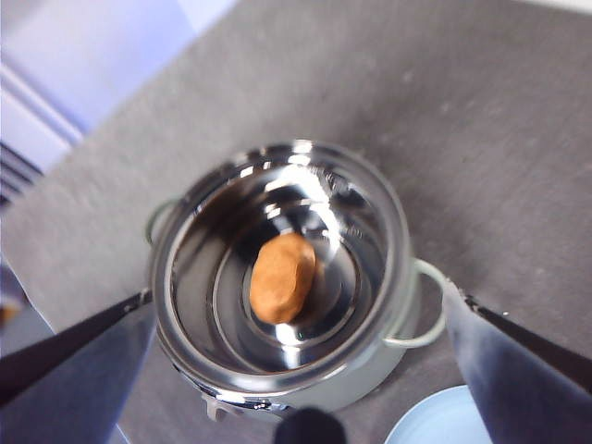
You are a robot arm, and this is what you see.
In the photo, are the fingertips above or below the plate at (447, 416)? above
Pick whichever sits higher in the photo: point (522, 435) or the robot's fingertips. the robot's fingertips
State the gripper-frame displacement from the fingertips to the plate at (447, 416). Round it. 13 centimeters right, 22 centimeters down and 17 centimeters forward
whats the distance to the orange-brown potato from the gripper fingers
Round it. 25 centimeters
